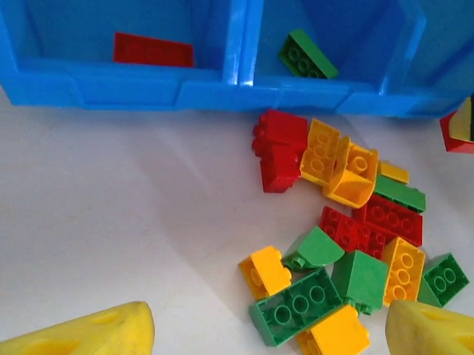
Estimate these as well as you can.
In reality, the green brick at (x=281, y=316) is 3 cm wide.
Physically, the green brick at (x=281, y=316) is about 6 cm in length.
The estimated depth of the orange-yellow brick at (x=405, y=259) from the camera is 29 cm.
From the camera's viewpoint, the farther of the blue tray at (x=410, y=58) and the orange-yellow block at (x=338, y=338) is the blue tray.
